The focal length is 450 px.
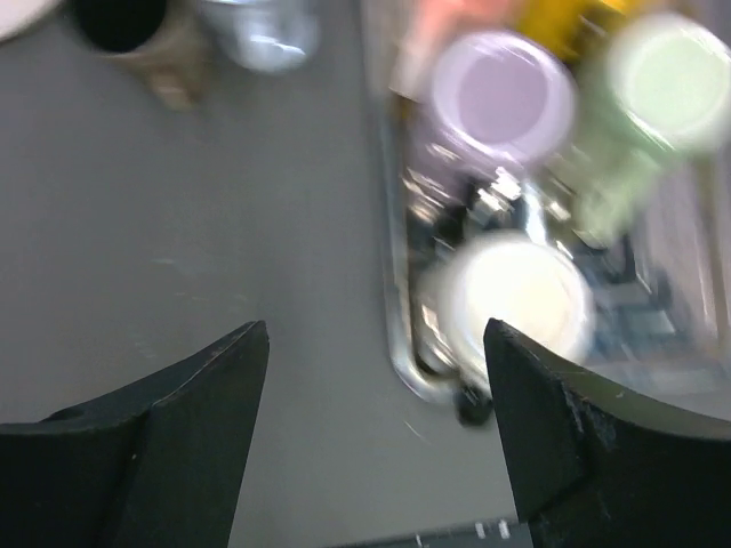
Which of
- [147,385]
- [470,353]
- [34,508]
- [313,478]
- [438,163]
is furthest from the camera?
[313,478]

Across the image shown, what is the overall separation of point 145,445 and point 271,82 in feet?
1.037

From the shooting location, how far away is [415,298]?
32.1 cm

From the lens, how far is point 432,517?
1.036ft

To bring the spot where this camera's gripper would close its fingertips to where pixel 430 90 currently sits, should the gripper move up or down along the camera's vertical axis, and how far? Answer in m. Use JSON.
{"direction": "up", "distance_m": 0.123}

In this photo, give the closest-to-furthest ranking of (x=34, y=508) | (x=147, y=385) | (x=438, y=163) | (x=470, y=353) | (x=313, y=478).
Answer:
(x=34, y=508)
(x=147, y=385)
(x=470, y=353)
(x=438, y=163)
(x=313, y=478)

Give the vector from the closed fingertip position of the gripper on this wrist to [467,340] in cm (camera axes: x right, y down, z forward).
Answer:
(5.0, 1.6, 8.8)

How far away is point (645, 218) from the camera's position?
33.2 centimetres

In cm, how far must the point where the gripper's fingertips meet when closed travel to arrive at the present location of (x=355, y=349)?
17.7

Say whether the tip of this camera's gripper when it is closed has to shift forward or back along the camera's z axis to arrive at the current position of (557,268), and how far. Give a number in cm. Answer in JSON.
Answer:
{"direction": "forward", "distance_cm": 9.3}

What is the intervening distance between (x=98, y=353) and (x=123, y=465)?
11.79 inches

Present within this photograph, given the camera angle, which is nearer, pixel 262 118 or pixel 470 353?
pixel 470 353

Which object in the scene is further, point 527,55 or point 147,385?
point 527,55

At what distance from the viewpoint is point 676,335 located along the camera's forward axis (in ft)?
1.071

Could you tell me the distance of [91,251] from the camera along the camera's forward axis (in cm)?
32.4

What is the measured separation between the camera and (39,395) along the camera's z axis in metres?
0.317

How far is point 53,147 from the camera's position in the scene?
32.8 centimetres

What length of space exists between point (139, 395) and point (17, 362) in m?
0.315

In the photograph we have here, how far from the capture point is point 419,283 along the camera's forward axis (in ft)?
1.058

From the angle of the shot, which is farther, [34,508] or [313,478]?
[313,478]

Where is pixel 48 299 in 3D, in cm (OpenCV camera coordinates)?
(-23.5, 1.8, 32.1)

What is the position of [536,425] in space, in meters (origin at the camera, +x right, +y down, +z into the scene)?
(0.037, 0.034, 0.101)

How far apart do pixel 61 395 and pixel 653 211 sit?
0.456 metres

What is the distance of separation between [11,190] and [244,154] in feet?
0.570

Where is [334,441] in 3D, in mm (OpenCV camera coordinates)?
(-27, 119, 318)

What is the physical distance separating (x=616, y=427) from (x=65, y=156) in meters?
0.388

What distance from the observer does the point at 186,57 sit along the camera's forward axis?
26.4 cm
